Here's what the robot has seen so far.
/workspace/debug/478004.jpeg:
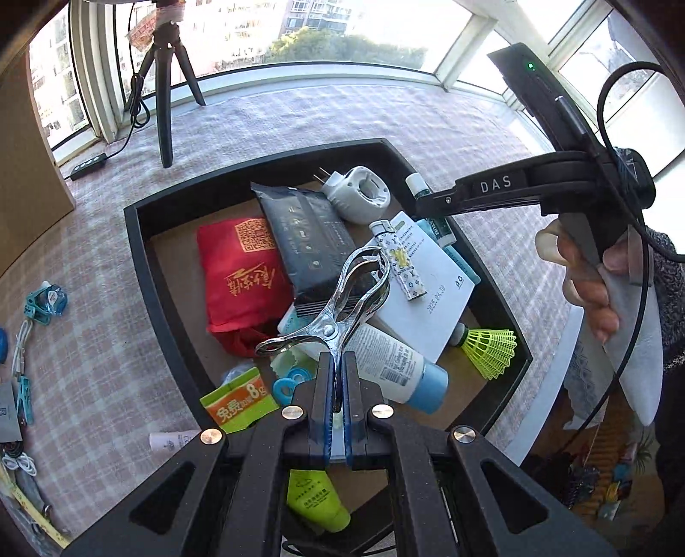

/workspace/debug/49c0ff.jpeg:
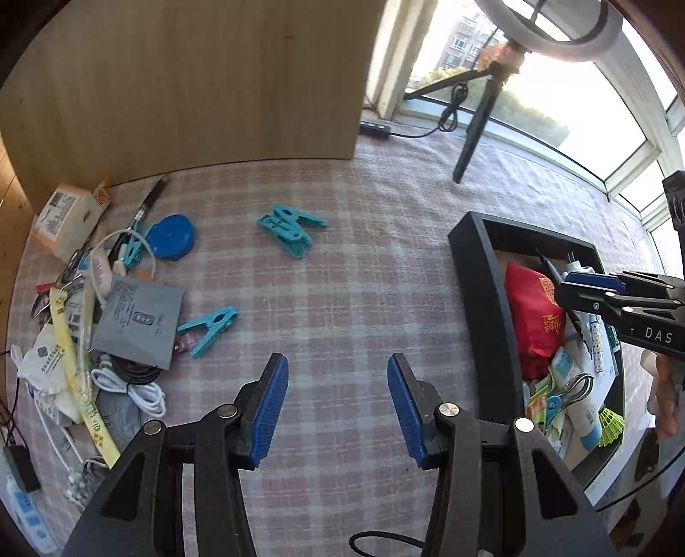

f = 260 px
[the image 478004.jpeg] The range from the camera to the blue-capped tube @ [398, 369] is 18.9 centimetres.
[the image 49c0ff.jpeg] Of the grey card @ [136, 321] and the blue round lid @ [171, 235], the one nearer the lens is the grey card.
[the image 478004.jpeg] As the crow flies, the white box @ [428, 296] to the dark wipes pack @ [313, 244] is 12.2 centimetres.
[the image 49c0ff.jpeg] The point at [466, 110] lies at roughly 36.8 centimetres from the camera.
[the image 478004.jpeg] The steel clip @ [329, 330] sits 12.1 centimetres from the camera.
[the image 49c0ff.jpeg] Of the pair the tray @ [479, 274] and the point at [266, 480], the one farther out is the tray @ [479, 274].
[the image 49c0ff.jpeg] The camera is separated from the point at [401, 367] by 9.9 centimetres.
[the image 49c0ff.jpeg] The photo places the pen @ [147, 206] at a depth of 22.3 centimetres.
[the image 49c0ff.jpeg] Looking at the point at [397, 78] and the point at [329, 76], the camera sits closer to the point at [329, 76].
